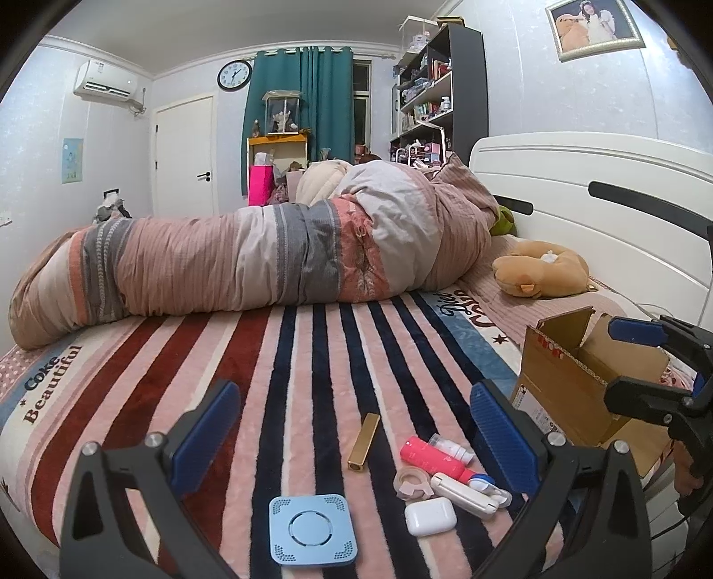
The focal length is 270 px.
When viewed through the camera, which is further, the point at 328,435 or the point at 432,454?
the point at 328,435

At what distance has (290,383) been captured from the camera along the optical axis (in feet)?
1.389

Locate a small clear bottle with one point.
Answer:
[450,448]

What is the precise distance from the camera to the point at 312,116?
2.355 m

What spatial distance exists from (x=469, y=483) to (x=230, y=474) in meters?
0.276

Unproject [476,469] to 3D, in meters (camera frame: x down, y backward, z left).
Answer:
(0.209, -0.270, -0.150)

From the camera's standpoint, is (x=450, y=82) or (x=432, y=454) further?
(x=450, y=82)

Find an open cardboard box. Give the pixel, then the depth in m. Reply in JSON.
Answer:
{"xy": [567, 393], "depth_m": 0.204}

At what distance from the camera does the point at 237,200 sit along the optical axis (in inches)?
107.37

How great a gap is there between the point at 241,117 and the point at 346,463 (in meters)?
3.265

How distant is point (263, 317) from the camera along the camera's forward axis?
62.0cm

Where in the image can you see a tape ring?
[411,480]

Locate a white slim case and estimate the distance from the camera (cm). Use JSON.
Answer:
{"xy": [463, 488], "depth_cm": 22.2}

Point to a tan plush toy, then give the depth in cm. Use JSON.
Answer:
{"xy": [542, 274], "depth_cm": 52.6}

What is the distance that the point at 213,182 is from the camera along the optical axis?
258.5 centimetres

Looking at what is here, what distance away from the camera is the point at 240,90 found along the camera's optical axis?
2.162 metres

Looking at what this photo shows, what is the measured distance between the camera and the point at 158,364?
0.420 metres

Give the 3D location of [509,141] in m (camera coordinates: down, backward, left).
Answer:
(-0.770, -0.994, -0.736)

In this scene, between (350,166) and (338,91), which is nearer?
(350,166)

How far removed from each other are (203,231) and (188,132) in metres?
2.924

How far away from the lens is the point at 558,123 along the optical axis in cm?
76.0

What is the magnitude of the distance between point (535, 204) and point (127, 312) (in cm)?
144.5

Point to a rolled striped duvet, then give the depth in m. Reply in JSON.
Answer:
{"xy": [268, 258], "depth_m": 0.581}
